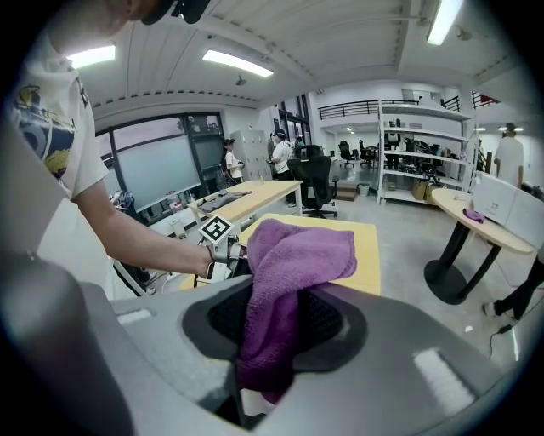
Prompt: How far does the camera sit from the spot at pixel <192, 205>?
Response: Approx. 4.1 feet

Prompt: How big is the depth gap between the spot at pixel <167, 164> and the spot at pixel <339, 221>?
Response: Approx. 5.1 feet

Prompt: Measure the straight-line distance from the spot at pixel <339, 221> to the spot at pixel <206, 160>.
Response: Approx. 10.9 feet

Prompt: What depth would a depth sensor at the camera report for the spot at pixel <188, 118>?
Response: Approx. 7.2 feet

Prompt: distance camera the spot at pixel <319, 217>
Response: Approx. 6.8 feet

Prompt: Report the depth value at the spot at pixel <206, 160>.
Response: Approx. 9.2 feet

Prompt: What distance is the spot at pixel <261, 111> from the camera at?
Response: Approx. 11.3 feet

